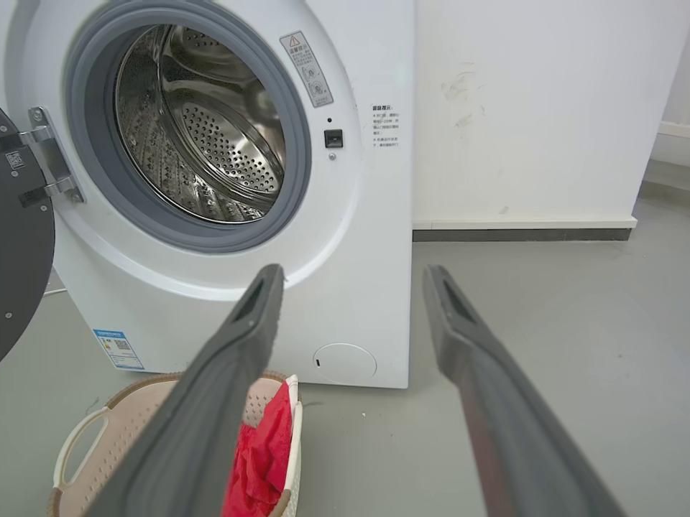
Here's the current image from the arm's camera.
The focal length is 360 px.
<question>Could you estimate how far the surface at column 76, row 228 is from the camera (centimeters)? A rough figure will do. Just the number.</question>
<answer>56</answer>
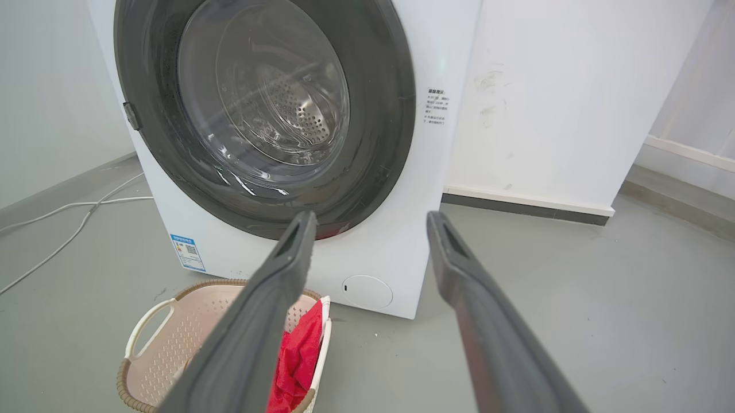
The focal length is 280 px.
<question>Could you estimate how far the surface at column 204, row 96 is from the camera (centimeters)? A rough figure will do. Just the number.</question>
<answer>51</answer>
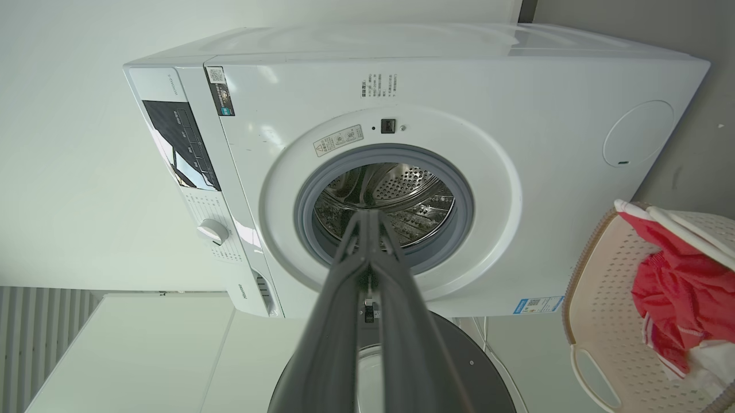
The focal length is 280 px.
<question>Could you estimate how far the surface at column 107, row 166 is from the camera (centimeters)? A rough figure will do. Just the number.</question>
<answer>111</answer>
